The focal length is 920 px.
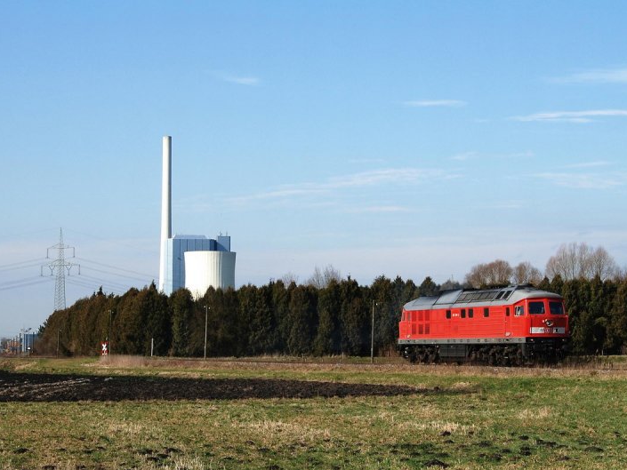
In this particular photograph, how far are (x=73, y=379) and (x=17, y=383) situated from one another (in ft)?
12.7

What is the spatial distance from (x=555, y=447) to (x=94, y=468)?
11.0 m

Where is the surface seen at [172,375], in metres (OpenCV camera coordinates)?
(-9.43, 9.37, 61.57)

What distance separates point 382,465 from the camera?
20110 mm

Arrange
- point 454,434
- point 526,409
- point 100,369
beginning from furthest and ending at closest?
point 100,369
point 526,409
point 454,434

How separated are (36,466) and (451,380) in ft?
99.4

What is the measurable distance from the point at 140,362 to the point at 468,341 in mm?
30455

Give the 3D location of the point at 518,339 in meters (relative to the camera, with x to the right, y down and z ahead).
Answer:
(12.31, 6.32, 55.35)

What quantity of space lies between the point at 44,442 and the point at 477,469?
11568 mm

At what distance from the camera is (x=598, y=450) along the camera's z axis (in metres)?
22.1

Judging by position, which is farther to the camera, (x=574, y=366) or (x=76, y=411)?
(x=574, y=366)

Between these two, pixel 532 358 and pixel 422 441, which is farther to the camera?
pixel 532 358

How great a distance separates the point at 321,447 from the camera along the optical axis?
23.0 m

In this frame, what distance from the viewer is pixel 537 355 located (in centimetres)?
5580

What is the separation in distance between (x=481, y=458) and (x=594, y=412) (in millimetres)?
11557

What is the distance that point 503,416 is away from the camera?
30.2m

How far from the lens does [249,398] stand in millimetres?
39060

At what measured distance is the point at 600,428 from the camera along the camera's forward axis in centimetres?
2648

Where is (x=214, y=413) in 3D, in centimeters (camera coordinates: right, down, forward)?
(-342, 619, 3196)

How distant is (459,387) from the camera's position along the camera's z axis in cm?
4353

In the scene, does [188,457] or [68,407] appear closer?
[188,457]

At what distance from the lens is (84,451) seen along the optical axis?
22432mm

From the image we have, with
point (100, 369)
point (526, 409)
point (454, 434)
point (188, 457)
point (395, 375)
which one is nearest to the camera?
point (188, 457)
